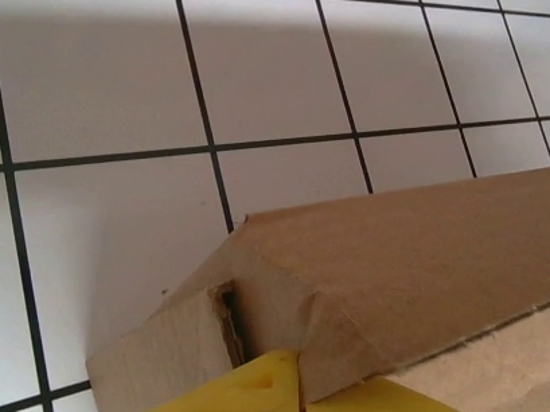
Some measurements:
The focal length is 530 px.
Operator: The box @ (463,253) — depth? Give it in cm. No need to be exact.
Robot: About 11 centimeters
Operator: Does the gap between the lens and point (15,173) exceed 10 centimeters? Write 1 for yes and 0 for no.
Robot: 1
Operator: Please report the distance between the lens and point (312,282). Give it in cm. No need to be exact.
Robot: About 9 centimeters
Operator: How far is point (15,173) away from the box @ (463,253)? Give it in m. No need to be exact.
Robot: About 0.20 meters
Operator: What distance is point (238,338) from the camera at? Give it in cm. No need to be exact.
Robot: About 12 centimeters
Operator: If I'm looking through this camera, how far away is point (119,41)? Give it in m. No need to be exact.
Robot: About 0.28 meters
